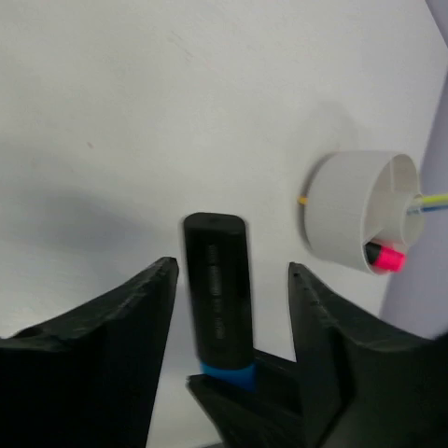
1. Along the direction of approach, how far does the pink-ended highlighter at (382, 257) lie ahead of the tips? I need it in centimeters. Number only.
17.3
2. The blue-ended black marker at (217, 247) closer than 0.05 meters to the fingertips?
Yes
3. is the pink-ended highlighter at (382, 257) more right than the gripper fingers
Yes
